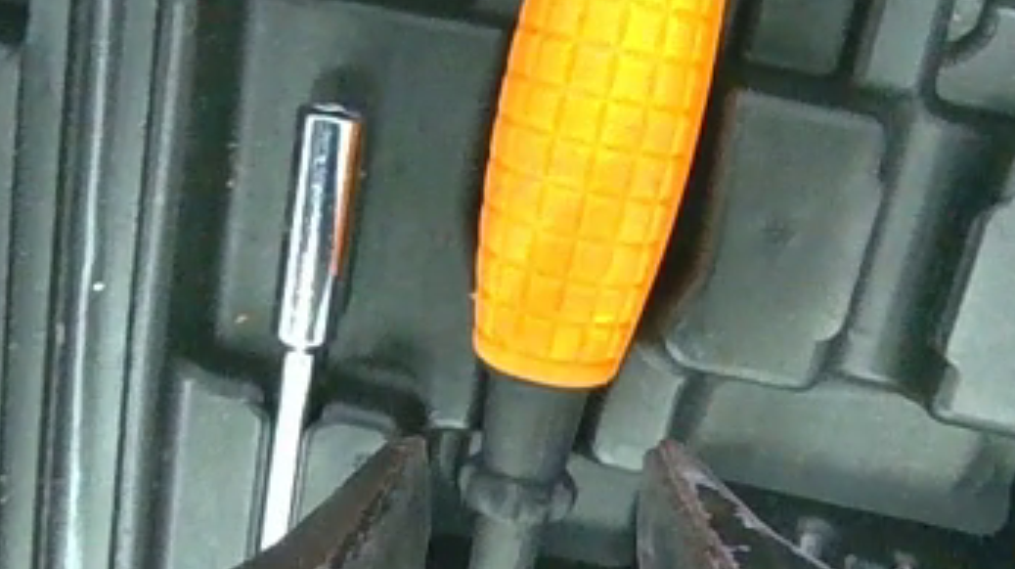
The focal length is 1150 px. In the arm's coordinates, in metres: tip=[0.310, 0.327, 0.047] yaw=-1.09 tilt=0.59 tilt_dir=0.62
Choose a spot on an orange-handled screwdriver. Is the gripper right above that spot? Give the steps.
Orange-handled screwdriver: at (599, 136)
Going straight down, the gripper lands at: (542, 417)
Gap right in the picture ≈ 0.008 m
Gap up in the picture ≈ 0.041 m
Picture right, in the arm's axes = (cos(yaw), sin(yaw)) = (cos(-1.09), sin(-1.09)) = (0.462, -0.887)
Picture up, in the arm's axes = (-sin(yaw), cos(yaw)) = (0.887, 0.462)
Move = gap right · picture right + gap up · picture up = 0.008 · (0.462, -0.887) + 0.041 · (0.887, 0.462) = (0.040, 0.012) m
Goal = tip + move = (0.310, 0.327) + (0.040, 0.012) = (0.350, 0.339) m
Distance to move = √(0.040² + 0.012²) = 0.042 m
Lined up (within 0.02 m)? 0.042 ≥ 0.02, so no
